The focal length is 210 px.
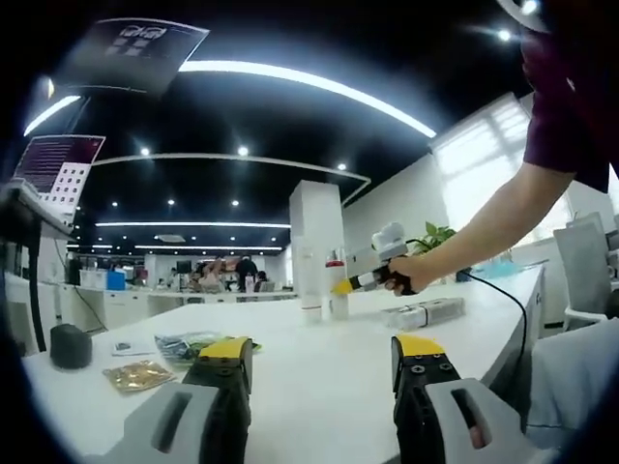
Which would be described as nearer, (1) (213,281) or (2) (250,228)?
(1) (213,281)

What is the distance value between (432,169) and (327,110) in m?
1.716

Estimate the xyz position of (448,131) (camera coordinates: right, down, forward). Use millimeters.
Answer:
(1816, -1553, 2102)

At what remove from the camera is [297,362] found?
179 mm

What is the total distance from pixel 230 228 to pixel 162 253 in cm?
224.6

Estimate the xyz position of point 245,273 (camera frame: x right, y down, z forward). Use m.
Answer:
(-1.294, 0.527, 3.475)

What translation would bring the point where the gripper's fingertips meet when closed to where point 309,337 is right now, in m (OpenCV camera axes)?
(-0.010, 0.088, 0.154)

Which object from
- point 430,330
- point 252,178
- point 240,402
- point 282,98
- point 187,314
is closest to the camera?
point 240,402

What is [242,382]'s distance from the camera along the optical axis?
7.1 centimetres

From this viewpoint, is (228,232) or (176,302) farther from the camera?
(228,232)

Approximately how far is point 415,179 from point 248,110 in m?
2.588

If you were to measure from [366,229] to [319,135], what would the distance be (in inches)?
79.87

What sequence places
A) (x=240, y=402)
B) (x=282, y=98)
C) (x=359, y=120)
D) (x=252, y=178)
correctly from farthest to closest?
(x=252, y=178) > (x=359, y=120) > (x=282, y=98) > (x=240, y=402)

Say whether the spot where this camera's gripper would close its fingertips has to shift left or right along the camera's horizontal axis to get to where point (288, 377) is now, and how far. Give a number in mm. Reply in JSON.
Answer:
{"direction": "left", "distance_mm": 22}

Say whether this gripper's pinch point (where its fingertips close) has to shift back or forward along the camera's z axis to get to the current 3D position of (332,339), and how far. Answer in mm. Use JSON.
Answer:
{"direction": "forward", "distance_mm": 136}

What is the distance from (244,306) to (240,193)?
3378 mm

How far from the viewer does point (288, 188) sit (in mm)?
3717

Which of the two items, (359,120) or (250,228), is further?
(250,228)

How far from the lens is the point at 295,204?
11.489 feet

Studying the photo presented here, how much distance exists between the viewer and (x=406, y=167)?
304.5cm

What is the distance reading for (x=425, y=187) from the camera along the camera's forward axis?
2.674m

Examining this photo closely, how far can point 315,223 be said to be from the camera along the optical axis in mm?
3165

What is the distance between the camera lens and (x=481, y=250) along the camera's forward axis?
0.254 metres

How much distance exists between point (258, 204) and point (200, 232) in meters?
2.081

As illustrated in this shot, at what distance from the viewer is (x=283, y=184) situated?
358.1cm

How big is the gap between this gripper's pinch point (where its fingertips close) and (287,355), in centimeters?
11.2

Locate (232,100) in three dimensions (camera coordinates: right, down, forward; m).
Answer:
(-0.949, -1.602, 1.722)
